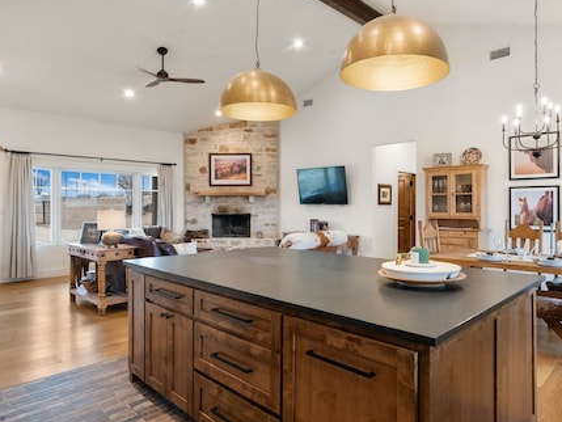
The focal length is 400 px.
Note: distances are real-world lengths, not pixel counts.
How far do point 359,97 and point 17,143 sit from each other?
568 cm

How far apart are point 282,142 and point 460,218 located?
165 inches

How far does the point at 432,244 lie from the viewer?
4.41 meters

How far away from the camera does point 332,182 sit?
7.23 m

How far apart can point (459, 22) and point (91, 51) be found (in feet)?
16.4

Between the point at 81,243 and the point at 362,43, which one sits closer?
the point at 362,43

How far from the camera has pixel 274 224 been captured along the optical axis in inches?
333

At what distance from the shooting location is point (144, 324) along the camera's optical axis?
2602mm

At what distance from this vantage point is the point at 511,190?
5015 mm

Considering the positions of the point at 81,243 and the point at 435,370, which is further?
the point at 81,243

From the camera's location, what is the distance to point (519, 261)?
11.0 ft

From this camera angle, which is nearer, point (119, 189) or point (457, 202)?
point (457, 202)

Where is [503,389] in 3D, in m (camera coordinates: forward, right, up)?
(1.59, 0.93, -0.75)

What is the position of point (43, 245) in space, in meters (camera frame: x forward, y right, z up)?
(7.28, -3.98, -0.58)

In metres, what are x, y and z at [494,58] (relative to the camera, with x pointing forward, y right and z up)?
(5.14, 2.95, 2.10)

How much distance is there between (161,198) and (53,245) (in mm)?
2033

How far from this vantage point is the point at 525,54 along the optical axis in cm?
485

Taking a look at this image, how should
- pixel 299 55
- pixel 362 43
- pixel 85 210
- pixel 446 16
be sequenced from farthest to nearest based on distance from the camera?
pixel 85 210 → pixel 299 55 → pixel 446 16 → pixel 362 43

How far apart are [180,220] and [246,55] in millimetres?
4063

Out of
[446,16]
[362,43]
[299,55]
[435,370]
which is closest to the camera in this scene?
[435,370]

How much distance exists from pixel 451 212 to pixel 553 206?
49.4 inches

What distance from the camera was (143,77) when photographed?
20.7 ft

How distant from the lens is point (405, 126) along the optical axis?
622cm
